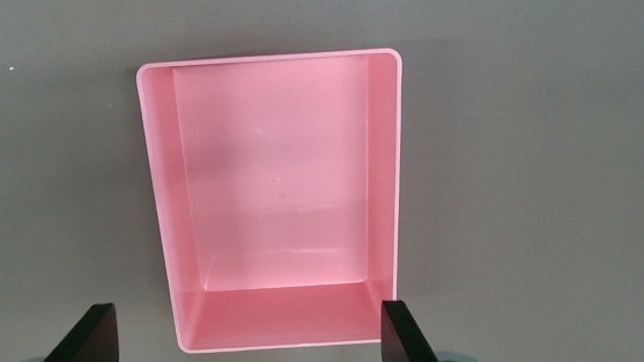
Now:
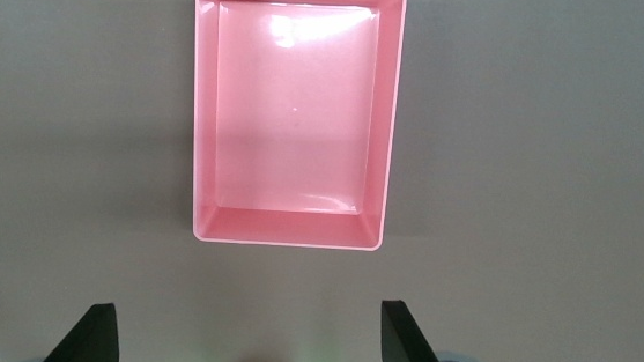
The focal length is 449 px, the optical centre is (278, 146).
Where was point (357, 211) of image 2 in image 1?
[362, 277]
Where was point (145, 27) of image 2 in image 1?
[86, 105]
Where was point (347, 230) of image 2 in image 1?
[353, 310]
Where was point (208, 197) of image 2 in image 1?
[190, 286]
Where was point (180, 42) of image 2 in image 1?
[132, 118]
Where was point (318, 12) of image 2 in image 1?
[293, 66]
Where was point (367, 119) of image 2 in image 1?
[363, 180]
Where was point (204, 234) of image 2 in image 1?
[190, 344]
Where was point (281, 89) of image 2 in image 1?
[259, 158]
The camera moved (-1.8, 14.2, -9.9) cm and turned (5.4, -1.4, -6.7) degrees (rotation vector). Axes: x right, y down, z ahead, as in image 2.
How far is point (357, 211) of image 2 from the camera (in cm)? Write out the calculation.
Match in image 1: (362, 277)
Lens distortion: small
Corrected for the turn = (362, 277) rotated by (-5.4, 1.4, 6.7) degrees = (357, 335)
Disparity in y = 335 - 211 = 124 px
Pixels from centre = 335 - 146 = 189 px
Depth = (focal length * move down - pixels from centre * move ahead) / disparity = (449 * 14.2 - 189 * (-9.9)) / 124 = (6375.8 - (-1871.1)) / 124 = 8246.9 / 124 = 66.5 cm
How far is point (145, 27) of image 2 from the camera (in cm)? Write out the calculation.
Match in image 1: (86, 105)
Lens distortion: small
Corrected for the turn = (86, 105) rotated by (-5.4, 1.4, 6.7) degrees = (104, 126)
Disparity in y = 126 - 27 = 99 px
Pixels from centre = 126 - 146 = -20 px
Depth = (focal length * move down - pixels from centre * move ahead) / disparity = (449 * 14.2 - (-20) * (-9.9)) / 99 = (6375.8 - 198) / 99 = 6177.8 / 99 = 62.4 cm
